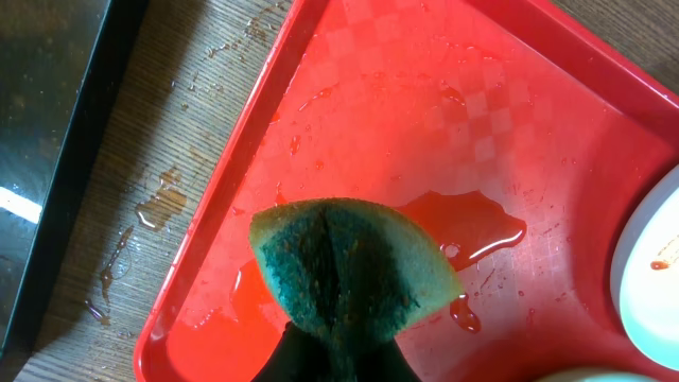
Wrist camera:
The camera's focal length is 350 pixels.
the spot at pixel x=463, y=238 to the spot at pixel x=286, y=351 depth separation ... 14 cm
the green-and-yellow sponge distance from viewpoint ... 7 cm
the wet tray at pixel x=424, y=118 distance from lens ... 19 cm
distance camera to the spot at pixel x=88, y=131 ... 16 cm
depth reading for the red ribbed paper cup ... Not visible
